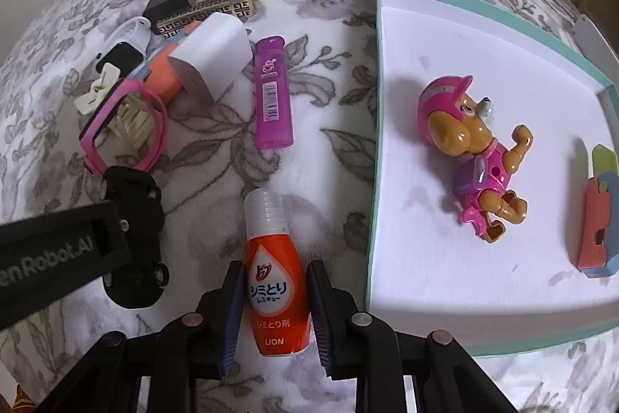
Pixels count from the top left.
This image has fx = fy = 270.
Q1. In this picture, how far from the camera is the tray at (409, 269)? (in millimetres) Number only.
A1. 111

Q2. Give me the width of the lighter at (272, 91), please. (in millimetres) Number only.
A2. 19

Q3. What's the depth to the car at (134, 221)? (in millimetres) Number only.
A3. 119

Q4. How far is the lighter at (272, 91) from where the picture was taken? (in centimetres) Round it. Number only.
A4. 14

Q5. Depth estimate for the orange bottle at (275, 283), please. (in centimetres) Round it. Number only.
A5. 10

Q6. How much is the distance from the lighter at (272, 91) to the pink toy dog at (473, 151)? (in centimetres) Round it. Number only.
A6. 11

